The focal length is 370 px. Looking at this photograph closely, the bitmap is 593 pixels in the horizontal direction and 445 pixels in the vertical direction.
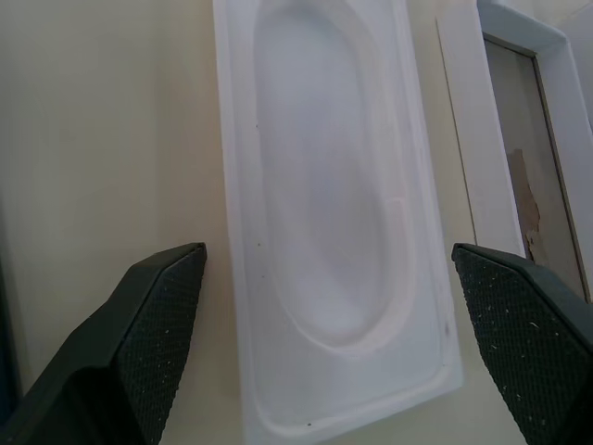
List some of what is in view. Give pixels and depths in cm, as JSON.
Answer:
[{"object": "thin white insert", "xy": [334, 185], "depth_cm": 12.9}]

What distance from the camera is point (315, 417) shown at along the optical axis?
10.3 centimetres

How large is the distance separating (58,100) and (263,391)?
91mm

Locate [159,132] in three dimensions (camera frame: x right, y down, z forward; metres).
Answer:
(-0.039, -0.026, 0.102)

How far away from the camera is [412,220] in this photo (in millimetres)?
144

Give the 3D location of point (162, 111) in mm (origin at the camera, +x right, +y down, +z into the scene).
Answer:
(-38, -32, 103)

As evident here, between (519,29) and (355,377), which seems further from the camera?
(519,29)

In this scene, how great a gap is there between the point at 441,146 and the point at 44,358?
0.554 feet

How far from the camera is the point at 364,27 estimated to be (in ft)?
0.479

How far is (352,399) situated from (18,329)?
0.091 m

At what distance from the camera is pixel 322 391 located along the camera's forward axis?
10.5 cm

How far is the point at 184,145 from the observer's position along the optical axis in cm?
10.5

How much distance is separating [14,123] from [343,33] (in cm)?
11.5

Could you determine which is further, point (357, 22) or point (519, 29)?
point (519, 29)

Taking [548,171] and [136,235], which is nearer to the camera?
[136,235]

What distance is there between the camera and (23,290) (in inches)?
3.22

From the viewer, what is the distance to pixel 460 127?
0.587 feet

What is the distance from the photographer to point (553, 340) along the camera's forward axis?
0.062 m
